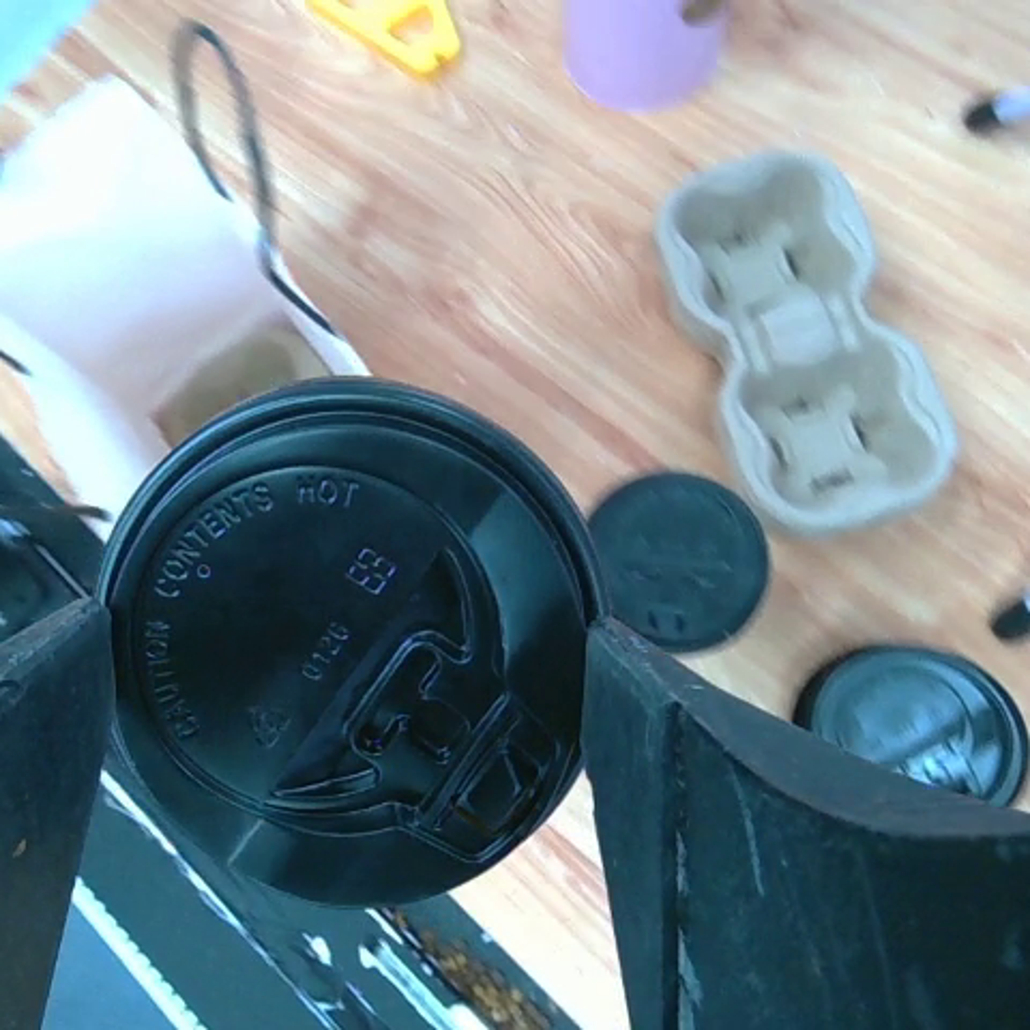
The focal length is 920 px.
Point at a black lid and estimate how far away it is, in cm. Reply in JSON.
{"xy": [348, 580], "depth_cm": 14.4}
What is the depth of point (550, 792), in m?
0.143
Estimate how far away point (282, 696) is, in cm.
14.5
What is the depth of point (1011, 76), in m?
0.573
